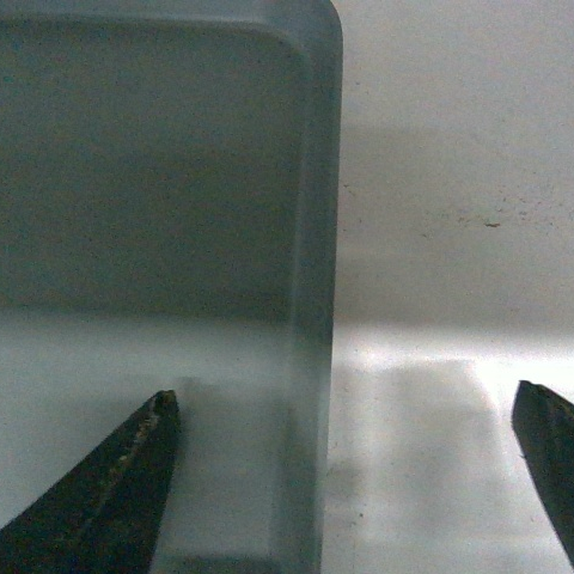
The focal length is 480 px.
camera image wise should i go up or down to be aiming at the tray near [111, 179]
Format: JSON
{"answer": "up"}
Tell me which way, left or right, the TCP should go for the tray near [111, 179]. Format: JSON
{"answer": "left"}
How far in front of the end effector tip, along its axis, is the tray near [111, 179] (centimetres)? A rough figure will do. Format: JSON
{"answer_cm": 6}
